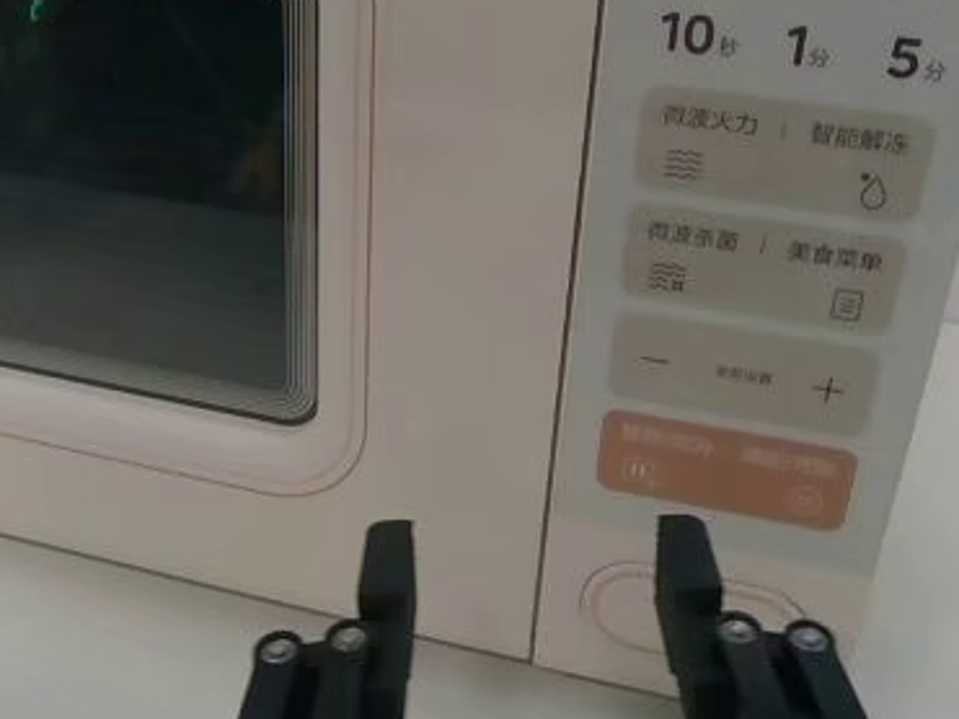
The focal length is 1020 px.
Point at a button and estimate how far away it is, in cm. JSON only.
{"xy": [766, 378], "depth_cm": 23.8}
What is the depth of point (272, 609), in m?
0.31
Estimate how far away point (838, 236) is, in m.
0.22
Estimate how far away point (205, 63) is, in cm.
24.4
